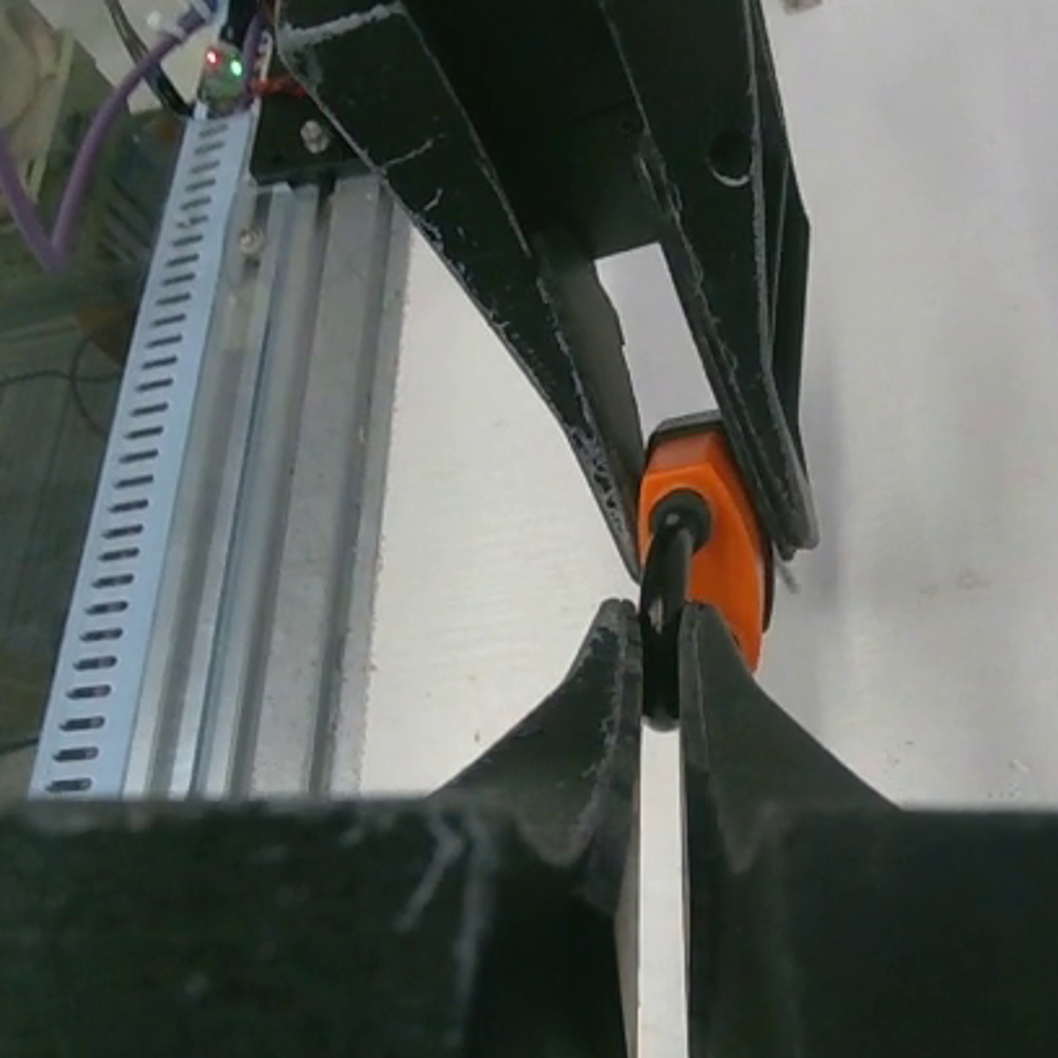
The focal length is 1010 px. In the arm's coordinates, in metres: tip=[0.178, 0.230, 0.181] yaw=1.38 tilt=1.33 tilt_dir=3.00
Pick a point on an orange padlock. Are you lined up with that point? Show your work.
Orange padlock: pixel (719, 532)
Spot straight below the gripper: (779, 805)
Gap right in the picture ≈ 0.006 m, ignoring height (the point only appears left of the landing spot because of the viewpoint)
Gap up in the picture ≈ 0.023 m
Picture right, in the arm's axes = (cos(yaw), sin(yaw)) = (cos(1.38), sin(1.38)) = (0.190, 0.982)
Picture up, in the arm's axes = (-sin(yaw), cos(yaw)) = (-0.982, 0.190)
Move = gap right × picture right + gap up × picture up = 0.006 × (0.190, 0.982) + 0.023 × (-0.982, 0.190) = (-0.021, 0.010) m
Goal = tip + move = (0.178, 0.230) + (-0.021, 0.010) = (0.157, 0.240) m
Distance to move = √((-0.021)² + 0.010²) = 0.023 m
Lined up (within 0.02 m)? 0.023 ≥ 0.02, so no
